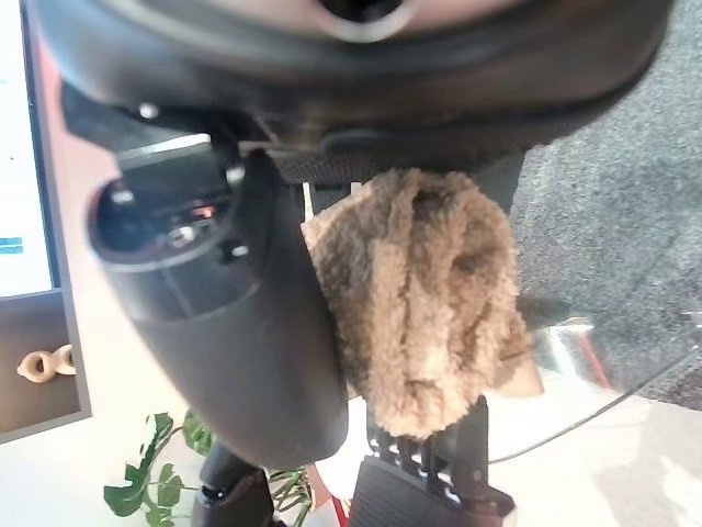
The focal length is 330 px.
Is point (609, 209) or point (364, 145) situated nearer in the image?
point (364, 145)

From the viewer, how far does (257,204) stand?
0.190 ft

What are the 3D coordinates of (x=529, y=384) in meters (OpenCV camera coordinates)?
(0.061, 0.038, 0.113)

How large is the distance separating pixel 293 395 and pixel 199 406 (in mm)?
21

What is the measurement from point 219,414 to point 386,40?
0.078 m

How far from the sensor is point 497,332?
3.42 inches

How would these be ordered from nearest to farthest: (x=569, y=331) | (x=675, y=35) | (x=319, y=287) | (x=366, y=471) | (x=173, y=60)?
(x=173, y=60) < (x=319, y=287) < (x=366, y=471) < (x=675, y=35) < (x=569, y=331)

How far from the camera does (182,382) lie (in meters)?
0.069

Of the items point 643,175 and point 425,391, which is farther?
point 643,175

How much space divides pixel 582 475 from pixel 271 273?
0.772 metres

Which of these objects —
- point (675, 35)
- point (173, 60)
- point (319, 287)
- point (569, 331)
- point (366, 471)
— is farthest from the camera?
point (569, 331)

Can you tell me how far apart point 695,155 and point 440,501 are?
1.762ft

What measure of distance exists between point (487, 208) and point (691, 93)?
0.552 meters

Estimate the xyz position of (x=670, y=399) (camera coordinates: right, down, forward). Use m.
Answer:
(0.444, 0.174, 0.452)

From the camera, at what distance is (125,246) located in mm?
56

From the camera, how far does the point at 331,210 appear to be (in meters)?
0.094

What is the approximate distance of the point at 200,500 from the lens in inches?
5.82

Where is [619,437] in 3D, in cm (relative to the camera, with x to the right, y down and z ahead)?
(43.4, 26.4, 53.0)

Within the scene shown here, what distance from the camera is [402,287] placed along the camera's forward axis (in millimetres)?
84

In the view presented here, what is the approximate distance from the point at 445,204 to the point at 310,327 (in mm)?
43

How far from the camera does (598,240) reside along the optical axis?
50.5 centimetres

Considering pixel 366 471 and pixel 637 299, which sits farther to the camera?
pixel 637 299

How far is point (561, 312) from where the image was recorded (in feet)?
1.830
